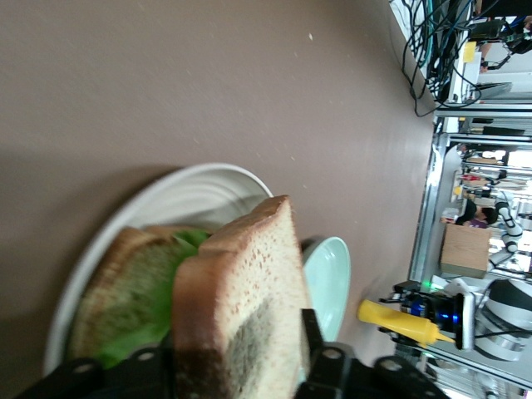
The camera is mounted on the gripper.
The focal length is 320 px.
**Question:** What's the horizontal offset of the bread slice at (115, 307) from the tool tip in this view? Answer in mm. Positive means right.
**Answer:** -69

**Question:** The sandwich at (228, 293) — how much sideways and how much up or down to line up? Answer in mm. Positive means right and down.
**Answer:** (-5, -32)

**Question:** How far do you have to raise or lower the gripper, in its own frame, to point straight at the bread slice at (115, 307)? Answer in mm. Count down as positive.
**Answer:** -8

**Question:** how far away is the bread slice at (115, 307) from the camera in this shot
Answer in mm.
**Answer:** 166

